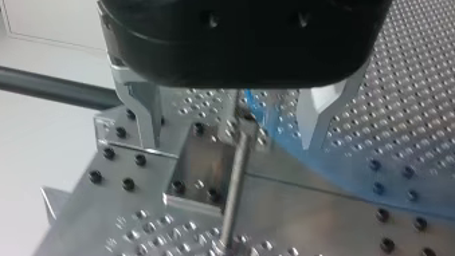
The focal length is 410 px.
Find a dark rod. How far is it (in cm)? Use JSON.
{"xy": [54, 89], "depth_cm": 49.8}
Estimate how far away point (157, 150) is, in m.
0.381
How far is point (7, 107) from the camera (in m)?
1.487
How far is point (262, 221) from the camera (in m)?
0.328
